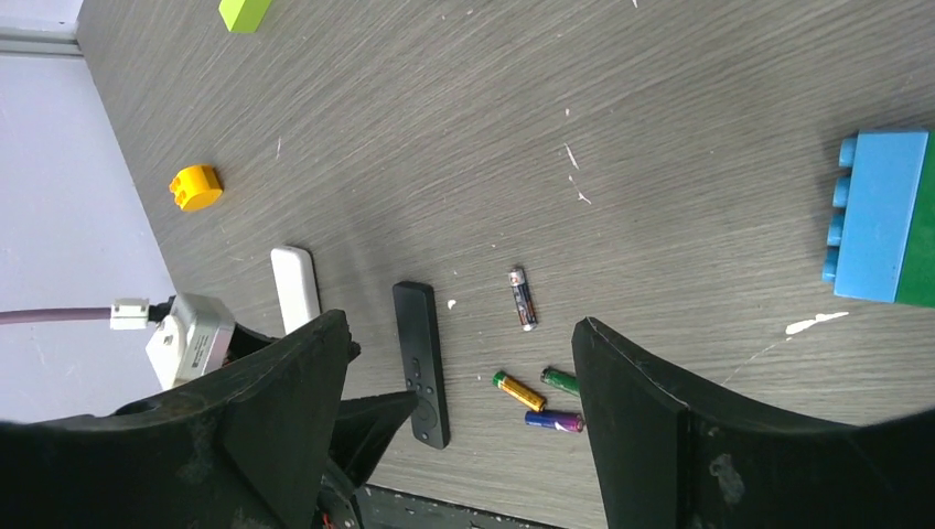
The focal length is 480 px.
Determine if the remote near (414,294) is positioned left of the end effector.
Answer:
yes
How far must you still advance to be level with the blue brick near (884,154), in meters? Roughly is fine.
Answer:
Around 0.06 m to go.
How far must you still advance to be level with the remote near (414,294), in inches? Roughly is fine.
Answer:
Looks like 6 in.
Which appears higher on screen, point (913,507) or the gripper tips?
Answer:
The gripper tips are higher in the photo.
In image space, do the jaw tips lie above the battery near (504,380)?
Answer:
Yes.
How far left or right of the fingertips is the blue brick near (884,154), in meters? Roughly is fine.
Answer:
Roughly 0.15 m to the right.
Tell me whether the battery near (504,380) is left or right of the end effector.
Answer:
My answer: right.
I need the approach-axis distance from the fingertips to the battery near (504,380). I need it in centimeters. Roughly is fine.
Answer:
Around 8 cm forward.
